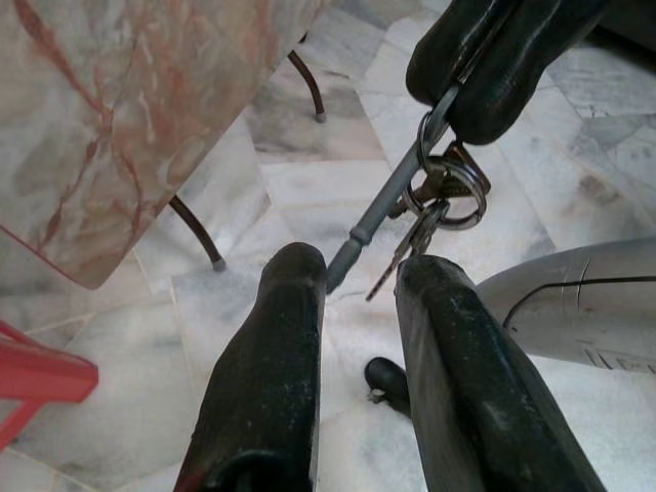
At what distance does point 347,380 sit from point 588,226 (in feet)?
2.405

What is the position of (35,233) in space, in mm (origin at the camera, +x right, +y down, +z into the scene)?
(-314, -15, 439)

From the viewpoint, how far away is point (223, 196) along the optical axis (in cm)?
93.6

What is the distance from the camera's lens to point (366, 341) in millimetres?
833

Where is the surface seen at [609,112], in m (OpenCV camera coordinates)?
(0.822, -0.399, 1.217)

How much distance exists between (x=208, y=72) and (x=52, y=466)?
69.3 cm

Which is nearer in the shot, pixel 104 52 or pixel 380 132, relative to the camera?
pixel 104 52

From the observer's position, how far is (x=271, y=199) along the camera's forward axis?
37.31 inches

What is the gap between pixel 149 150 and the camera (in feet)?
1.831

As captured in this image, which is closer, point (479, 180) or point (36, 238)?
point (479, 180)

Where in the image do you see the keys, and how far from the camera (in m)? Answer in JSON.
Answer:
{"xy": [441, 195], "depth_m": 0.115}

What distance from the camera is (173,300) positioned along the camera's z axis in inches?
32.64

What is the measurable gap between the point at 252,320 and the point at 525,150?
3.937 ft

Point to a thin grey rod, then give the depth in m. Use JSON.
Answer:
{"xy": [384, 210], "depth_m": 0.121}

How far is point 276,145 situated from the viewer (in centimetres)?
100.9

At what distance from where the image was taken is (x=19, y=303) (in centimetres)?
79.7

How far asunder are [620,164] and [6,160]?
134.3cm

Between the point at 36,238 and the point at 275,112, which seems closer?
the point at 36,238

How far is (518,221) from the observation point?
1.018 m
